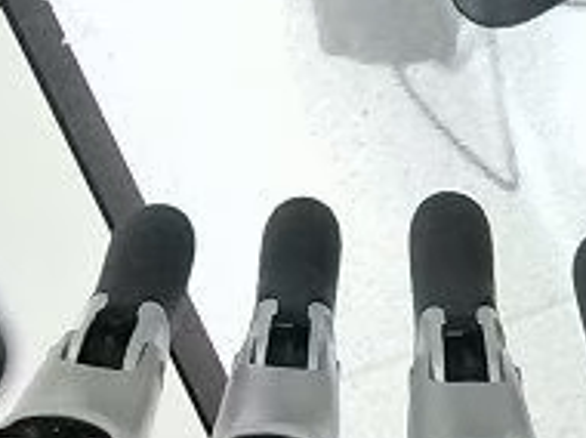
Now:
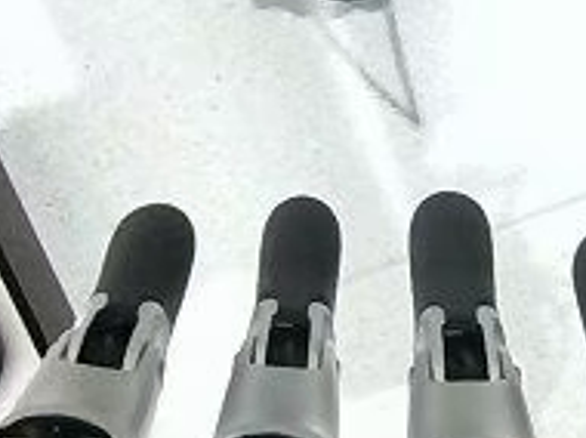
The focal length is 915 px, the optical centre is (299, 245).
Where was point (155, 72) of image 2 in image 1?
[301, 109]
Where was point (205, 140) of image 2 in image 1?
[352, 177]
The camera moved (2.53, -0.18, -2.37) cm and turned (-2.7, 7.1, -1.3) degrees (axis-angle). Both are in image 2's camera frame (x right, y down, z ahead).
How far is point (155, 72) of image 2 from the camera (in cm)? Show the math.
In image 1: (301, 109)
Lens distortion: small
Without the rotation = (301, 109) rotated by (2.7, -7.1, 1.3) degrees = (190, 62)
Parallax in x = 190 − 155 = 35 px
Pixels from centre = 190 − 299 = -109 px
Depth = (focal length × move right − pixels from centre × move ahead) ÷ parallax = (915 × 2.53 − (-109) × (-2.37)) ÷ 35 = (2314.95 − 258.33) ÷ 35 = 2056.62 ÷ 35 = 58.8 cm
